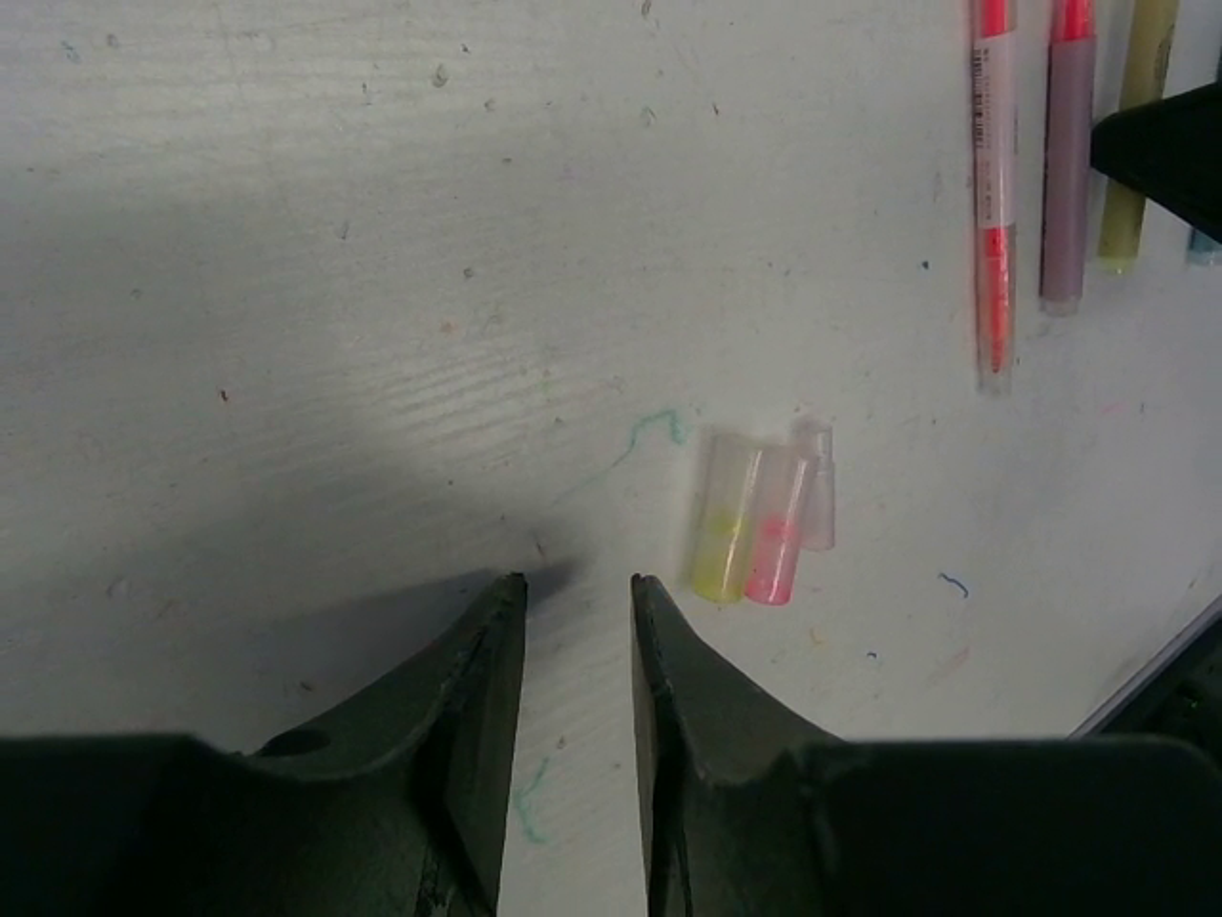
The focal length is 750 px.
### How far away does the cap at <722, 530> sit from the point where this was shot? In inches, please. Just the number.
7.2

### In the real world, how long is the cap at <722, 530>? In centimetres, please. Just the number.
4.2

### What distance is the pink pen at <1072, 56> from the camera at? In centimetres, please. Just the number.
20.7

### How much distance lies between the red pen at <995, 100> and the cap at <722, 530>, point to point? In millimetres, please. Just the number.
133

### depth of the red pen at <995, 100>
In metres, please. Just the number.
0.192

